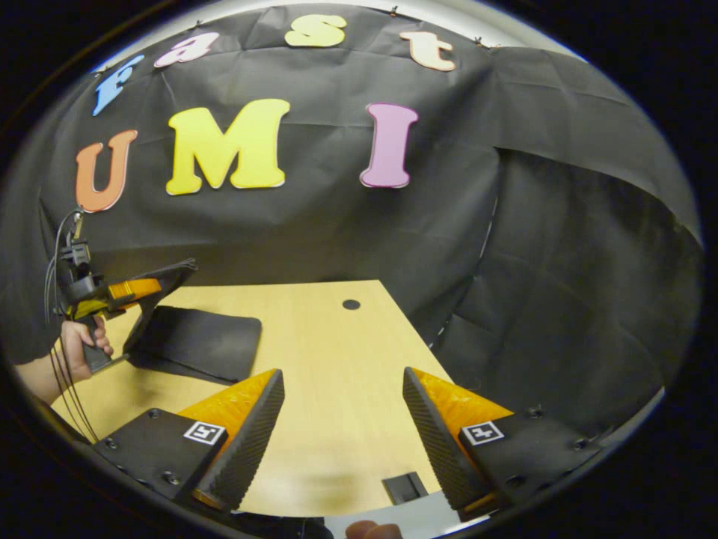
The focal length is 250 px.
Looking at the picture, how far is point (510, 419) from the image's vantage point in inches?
2.52

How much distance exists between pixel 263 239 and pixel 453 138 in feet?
2.33

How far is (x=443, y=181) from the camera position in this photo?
0.70m

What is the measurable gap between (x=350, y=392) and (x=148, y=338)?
48.2cm

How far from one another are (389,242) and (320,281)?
26.1 centimetres

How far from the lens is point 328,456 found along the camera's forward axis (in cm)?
26.0

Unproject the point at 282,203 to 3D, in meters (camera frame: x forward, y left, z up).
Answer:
(0.602, 0.205, 0.205)

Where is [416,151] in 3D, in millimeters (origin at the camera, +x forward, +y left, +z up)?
(635, -179, 407)

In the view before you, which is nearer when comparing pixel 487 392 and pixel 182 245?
pixel 182 245

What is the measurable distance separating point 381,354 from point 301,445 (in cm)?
28.3

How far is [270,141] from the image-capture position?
51.6 cm

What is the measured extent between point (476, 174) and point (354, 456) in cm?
93.3

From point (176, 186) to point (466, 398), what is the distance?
77.5 centimetres

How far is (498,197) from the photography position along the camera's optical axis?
0.74 metres

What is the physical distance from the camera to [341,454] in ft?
0.88

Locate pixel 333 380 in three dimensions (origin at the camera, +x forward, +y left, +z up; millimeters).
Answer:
(419, 48, -246)

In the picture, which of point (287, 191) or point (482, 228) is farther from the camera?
point (482, 228)

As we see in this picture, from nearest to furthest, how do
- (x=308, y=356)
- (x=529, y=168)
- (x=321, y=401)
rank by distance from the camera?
(x=321, y=401) < (x=308, y=356) < (x=529, y=168)

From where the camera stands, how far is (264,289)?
698 millimetres

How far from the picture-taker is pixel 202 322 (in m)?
0.48

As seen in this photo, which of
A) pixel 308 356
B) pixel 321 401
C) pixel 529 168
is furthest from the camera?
pixel 529 168

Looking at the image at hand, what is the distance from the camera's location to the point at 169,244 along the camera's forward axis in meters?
0.55
